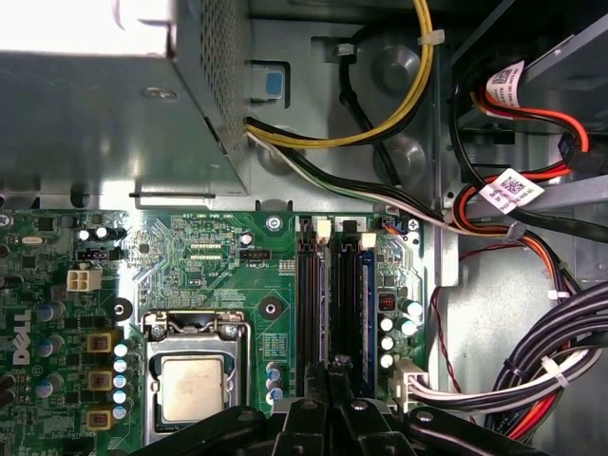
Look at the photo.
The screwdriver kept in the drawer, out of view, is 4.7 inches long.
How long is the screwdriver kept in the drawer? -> The screwdriver in the drawer is 4.7 inches long.
How far does the processor socket at (195, 379) lie from the point of view of this shot? (Unit: millimeters) Digits only. -> 183
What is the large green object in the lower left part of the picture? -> a computer motherboard
Let me know whether point (579, 370) is farther from the camera than 350 mm. True or false? -> false
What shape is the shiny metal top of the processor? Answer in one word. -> square
Can you tell how far the green motherboard at (209, 256) is from the camera? (Unit: millimeters) Digits only. -> 191
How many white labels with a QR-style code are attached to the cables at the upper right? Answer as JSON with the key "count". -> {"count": 2}
